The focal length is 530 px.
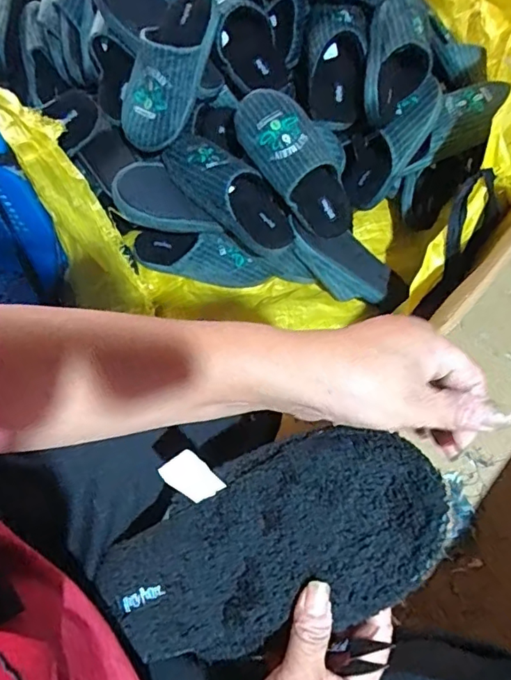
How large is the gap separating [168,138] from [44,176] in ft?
0.650

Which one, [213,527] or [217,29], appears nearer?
[213,527]

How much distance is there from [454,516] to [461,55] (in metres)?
0.874

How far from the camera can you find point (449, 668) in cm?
37.0

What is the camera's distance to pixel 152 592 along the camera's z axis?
0.369 m

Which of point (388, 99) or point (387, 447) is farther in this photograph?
point (388, 99)

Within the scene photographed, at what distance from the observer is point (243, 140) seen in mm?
819

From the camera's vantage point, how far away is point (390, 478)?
314 millimetres

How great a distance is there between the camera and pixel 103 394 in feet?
0.951

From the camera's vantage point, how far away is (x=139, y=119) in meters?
0.830

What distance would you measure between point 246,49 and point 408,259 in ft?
1.548

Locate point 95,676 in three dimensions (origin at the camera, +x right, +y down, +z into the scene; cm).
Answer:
(-9.7, 20.5, 32.3)

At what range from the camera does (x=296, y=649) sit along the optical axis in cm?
30.9

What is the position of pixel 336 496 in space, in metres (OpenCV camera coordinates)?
(0.050, 0.097, 0.323)

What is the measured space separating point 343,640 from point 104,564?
0.577ft

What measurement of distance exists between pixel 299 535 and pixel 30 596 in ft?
0.560

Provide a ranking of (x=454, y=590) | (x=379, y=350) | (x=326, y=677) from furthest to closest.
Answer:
(x=454, y=590), (x=326, y=677), (x=379, y=350)

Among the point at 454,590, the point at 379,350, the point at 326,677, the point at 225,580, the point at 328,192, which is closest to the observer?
the point at 379,350

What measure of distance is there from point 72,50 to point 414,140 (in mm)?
624

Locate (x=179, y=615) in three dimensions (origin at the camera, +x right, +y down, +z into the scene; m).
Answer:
(-0.051, 0.186, 0.358)

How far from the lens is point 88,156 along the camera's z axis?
37.22 inches

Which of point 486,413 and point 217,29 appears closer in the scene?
point 486,413

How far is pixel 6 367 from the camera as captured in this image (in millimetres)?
279
